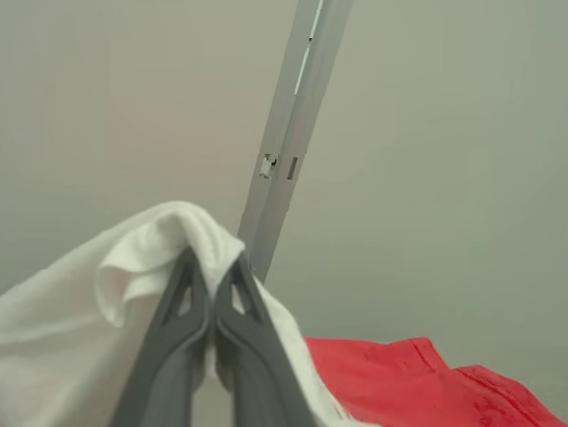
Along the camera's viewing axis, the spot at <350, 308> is 85.4cm out.
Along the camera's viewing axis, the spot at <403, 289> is 89.4cm out.
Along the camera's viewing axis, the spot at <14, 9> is 45.5cm out.
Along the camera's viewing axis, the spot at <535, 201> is 95.7cm out.
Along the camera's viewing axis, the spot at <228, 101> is 61.1cm out.
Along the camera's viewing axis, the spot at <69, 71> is 50.3cm out.
